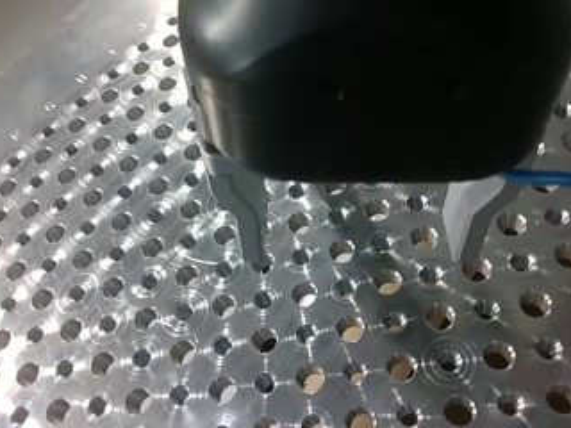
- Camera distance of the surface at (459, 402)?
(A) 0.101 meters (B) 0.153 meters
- B
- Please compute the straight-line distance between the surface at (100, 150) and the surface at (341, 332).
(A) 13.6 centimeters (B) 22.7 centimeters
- A
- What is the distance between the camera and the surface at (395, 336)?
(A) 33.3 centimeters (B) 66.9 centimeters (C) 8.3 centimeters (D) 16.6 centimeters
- D
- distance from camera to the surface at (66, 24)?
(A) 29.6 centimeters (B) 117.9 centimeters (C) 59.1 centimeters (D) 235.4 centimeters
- A
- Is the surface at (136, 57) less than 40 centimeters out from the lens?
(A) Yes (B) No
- A
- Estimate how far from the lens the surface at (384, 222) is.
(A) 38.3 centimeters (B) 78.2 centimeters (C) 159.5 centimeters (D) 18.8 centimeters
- D
